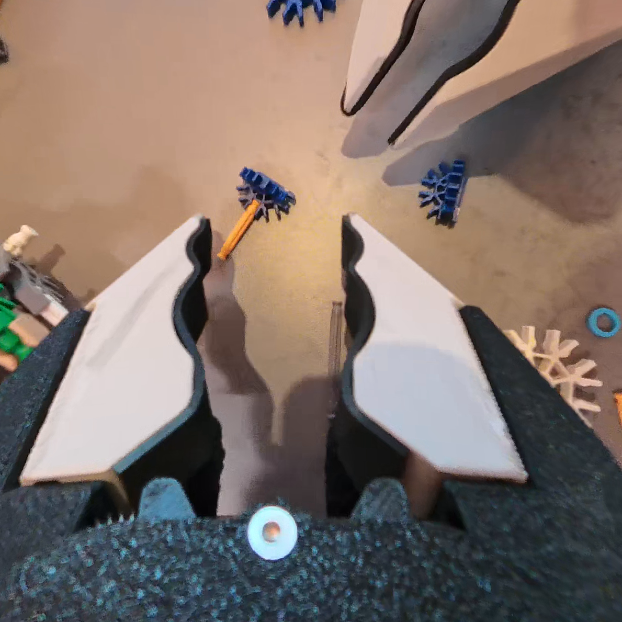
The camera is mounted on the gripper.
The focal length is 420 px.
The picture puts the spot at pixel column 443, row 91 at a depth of 11.2 centimetres.
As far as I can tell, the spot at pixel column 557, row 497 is 6.5 centimetres from the camera.
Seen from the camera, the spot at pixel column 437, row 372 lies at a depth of 8.1 centimetres.
